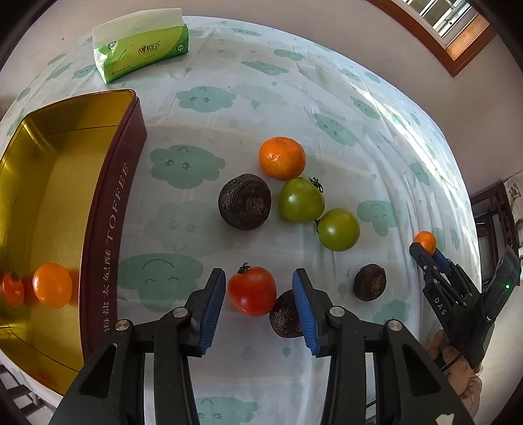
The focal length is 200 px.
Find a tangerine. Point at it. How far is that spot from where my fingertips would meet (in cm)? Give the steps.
Where the fingertips would meet: at (259, 274), depth ~ 13.1 cm
Tangerine: at (282, 158), depth ~ 15.4 cm
Ahead = object depth - fingertip depth = 15.4 - 13.1 = 2.3 cm
Right of the fingertips ~ 1.8 cm
Down from the fingertips ~ -8.5 cm
Straight-line distance = sqrt(ahead**2 + right**2 + down**2) = sqrt(2.3**2 + 1.8**2 + (-8.5)**2) = 9.0 cm
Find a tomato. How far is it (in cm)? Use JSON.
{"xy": [251, 288], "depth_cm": 11.8}
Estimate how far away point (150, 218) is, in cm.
14.0
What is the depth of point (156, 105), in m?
0.171
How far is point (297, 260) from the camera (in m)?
0.162
